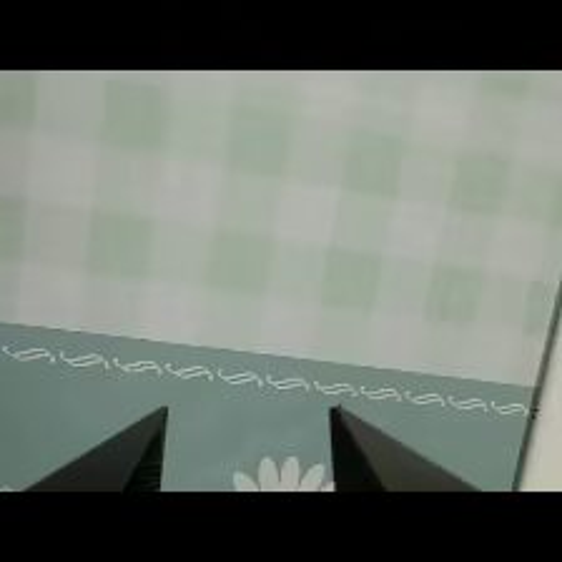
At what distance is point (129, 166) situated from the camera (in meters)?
0.37

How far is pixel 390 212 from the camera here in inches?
15.95

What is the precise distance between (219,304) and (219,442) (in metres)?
0.10

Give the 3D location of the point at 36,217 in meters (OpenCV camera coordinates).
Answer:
(-0.132, -0.062, 0.368)

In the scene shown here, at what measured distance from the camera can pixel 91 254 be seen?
37.8cm

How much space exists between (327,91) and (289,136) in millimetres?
38

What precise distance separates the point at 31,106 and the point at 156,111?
0.08m

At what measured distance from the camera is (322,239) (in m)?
0.40

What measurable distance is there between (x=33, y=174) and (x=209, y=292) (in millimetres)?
135

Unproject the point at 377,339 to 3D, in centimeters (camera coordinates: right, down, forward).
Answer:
(9.7, 1.9, 41.8)

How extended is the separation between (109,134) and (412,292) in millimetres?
236

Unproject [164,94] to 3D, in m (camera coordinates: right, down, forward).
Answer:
(-0.050, -0.139, 0.366)

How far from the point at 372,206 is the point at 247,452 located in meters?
0.20

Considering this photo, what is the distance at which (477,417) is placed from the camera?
43.9 centimetres

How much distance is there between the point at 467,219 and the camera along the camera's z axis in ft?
1.36

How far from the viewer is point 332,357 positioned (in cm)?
41.5

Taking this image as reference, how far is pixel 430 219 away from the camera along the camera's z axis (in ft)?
1.35

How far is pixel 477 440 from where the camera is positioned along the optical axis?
1.447ft
